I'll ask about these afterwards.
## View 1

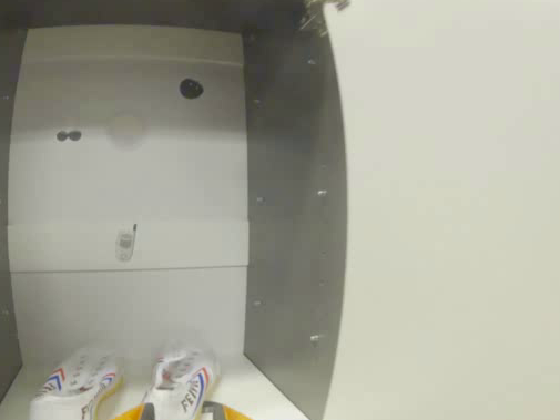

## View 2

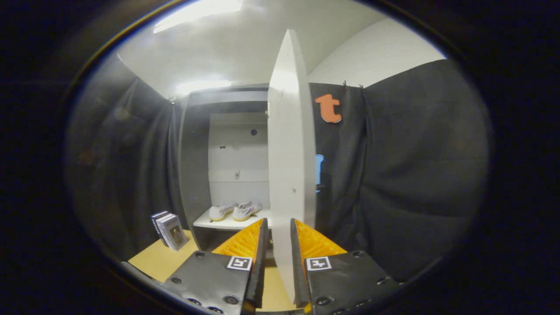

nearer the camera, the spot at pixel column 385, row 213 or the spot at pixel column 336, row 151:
spot at pixel column 385, row 213
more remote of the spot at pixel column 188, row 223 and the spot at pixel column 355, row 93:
spot at pixel column 355, row 93
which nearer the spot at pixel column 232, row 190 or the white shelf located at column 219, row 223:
white shelf located at column 219, row 223
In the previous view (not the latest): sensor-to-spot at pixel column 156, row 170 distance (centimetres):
49.4
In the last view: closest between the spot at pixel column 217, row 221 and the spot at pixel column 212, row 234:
spot at pixel column 217, row 221
